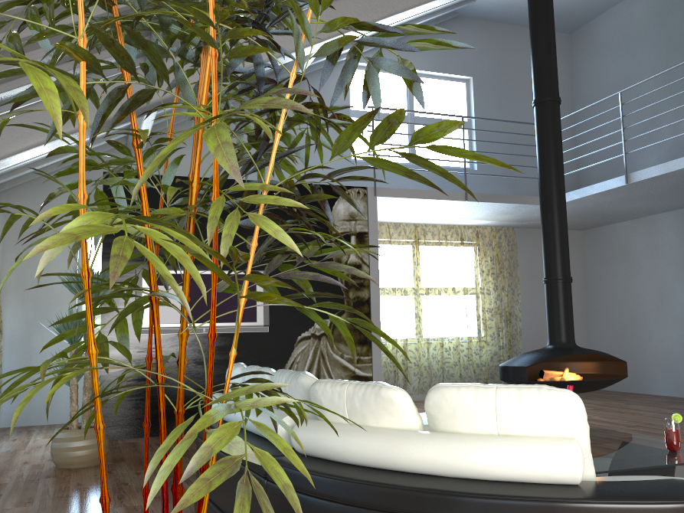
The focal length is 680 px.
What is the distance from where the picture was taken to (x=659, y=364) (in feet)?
30.7

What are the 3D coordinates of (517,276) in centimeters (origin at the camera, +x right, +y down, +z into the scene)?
(427, 47, 1651)

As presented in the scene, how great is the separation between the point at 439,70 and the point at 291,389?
8415 millimetres

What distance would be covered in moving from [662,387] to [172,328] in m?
6.69

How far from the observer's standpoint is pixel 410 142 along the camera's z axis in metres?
1.10

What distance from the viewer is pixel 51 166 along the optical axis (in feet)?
26.4

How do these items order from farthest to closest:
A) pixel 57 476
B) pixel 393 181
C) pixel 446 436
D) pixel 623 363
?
1. pixel 393 181
2. pixel 623 363
3. pixel 57 476
4. pixel 446 436

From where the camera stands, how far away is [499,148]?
10.5 metres

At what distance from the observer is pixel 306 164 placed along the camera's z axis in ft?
5.39

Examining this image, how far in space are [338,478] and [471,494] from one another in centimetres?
44

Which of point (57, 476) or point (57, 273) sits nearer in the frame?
point (57, 273)

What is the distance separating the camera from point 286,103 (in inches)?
35.1

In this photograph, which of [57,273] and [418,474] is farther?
[418,474]

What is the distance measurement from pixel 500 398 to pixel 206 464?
99cm

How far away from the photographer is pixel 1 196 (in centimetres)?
790

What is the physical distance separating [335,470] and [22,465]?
402 cm

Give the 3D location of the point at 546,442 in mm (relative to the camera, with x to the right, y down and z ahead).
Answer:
(563, 513, 1869)

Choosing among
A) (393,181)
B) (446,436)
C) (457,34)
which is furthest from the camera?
(457,34)

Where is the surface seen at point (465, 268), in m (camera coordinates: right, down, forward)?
(3.79, 0.36, 20.89)

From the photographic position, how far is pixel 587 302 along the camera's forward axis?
1072cm

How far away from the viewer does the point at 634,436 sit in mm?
3960

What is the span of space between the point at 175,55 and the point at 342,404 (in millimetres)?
1315
